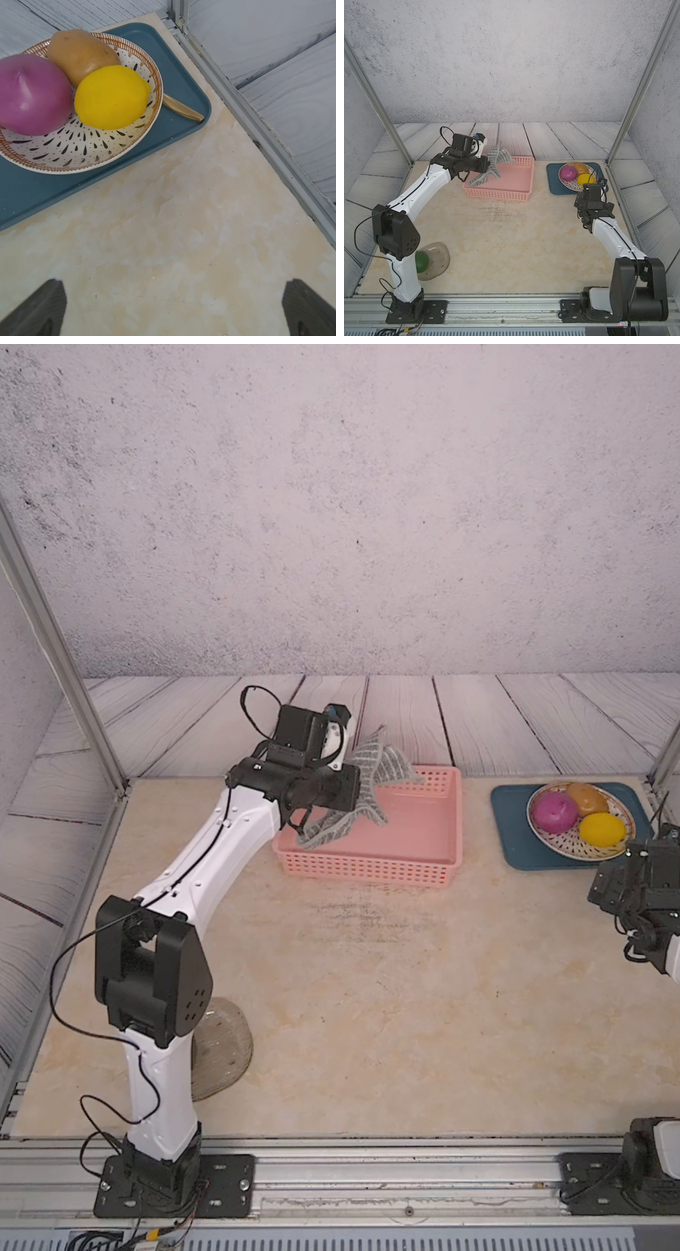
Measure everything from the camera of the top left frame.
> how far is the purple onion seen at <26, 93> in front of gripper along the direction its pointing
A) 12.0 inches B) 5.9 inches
B
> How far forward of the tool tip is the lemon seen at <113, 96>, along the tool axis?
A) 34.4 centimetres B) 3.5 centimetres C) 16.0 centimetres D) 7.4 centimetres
C
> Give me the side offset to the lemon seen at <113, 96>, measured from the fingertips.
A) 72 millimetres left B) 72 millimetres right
A
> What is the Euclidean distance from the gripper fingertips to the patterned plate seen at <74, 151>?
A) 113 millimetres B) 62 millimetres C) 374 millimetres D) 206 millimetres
D
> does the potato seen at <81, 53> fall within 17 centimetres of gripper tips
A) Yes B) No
B
